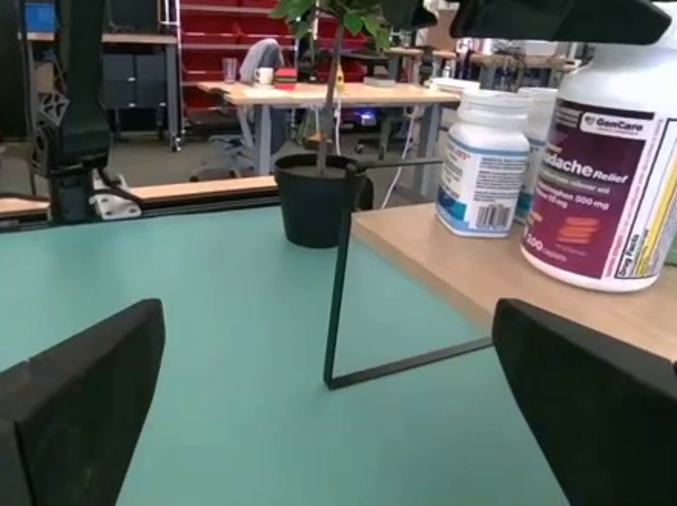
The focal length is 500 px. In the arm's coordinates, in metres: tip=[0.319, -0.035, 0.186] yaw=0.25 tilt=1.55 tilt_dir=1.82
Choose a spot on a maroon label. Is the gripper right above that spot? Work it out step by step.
Maroon label: at (617, 138)
Spot straight below the gripper: below the image
Error right in the image: about 0.142 m
Error up in the image: about 0.129 m
Image right, in the arm's axes = (cos(yaw), sin(yaw)) = (cos(0.25), sin(0.25)) = (0.969, 0.247)
Image up, in the arm's axes = (-sin(yaw), cos(yaw)) = (-0.247, 0.969)
Move = error right * image right + error up * image up = 0.142 * (0.969, 0.247) + 0.129 * (-0.247, 0.969) = (0.106, 0.160) m
Target = tip + move = (0.319, -0.035) + (0.106, 0.160) = (0.425, 0.125) m
Length of the move = sqrt(0.106^2 + 0.160^2) = 0.192 m
Lined up (within 0.02 m)? 0.192 >= 0.02, so no
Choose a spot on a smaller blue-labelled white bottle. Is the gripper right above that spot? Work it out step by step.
Smaller blue-labelled white bottle: at (481, 161)
Spot straight below the gripper: below the image
Error right in the image: about 0.103 m
Error up in the image: about 0.180 m
Image right, in the arm's axes = (cos(yaw), sin(yaw)) = (cos(0.25), sin(0.25)) = (0.969, 0.247)
Image up, in the arm's axes = (-sin(yaw), cos(yaw)) = (-0.247, 0.969)
Move = error right * image right + error up * image up = 0.103 * (0.969, 0.247) + 0.180 * (-0.247, 0.969) = (0.055, 0.200) m
Target = tip + move = (0.319, -0.035) + (0.055, 0.200) = (0.374, 0.165) m
Length of the move = sqrt(0.055^2 + 0.200^2) = 0.207 m
Lined up (within 0.02 m)? 0.207 >= 0.02, so no
